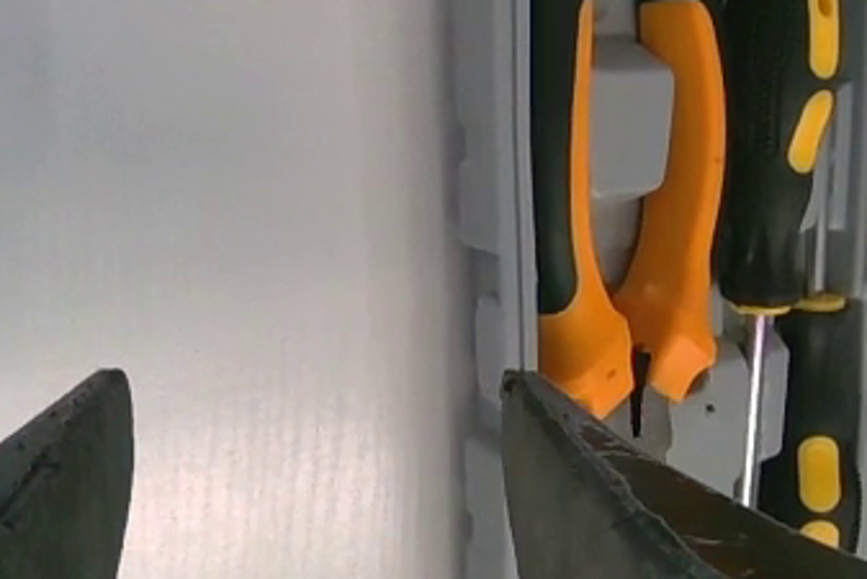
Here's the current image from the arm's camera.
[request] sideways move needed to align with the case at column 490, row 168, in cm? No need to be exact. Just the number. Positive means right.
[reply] +4
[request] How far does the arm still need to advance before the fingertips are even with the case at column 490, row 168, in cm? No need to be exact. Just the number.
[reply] 7
